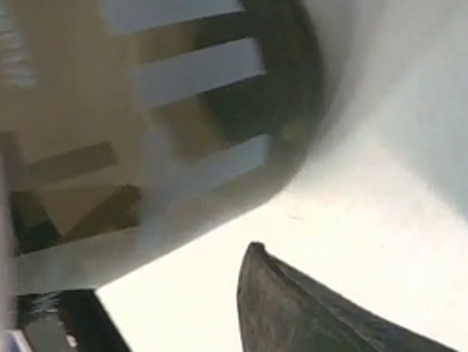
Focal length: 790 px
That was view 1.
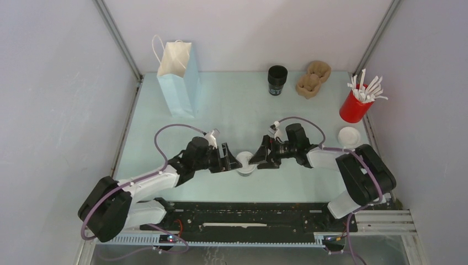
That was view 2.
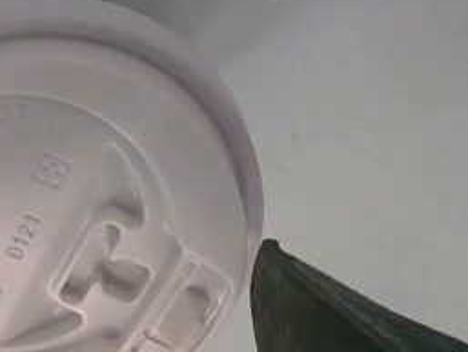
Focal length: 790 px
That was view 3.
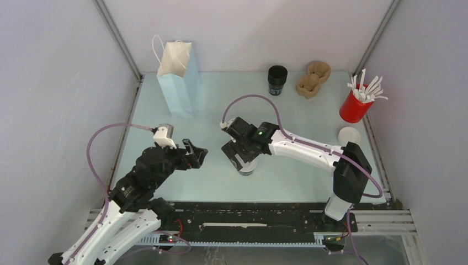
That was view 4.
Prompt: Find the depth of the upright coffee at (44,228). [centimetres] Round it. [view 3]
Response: 15

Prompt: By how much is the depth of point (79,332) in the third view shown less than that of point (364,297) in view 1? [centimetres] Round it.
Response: 3

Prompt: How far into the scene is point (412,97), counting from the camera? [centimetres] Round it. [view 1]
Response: 17

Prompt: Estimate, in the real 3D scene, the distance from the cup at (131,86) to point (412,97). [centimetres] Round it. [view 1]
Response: 6

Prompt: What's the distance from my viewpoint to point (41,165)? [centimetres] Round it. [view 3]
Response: 14

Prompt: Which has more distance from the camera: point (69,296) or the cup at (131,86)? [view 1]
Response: point (69,296)

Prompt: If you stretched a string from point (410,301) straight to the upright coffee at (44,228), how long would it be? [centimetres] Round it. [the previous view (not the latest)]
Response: 19

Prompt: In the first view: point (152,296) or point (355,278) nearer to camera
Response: point (355,278)

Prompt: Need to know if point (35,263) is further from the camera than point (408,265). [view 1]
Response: No

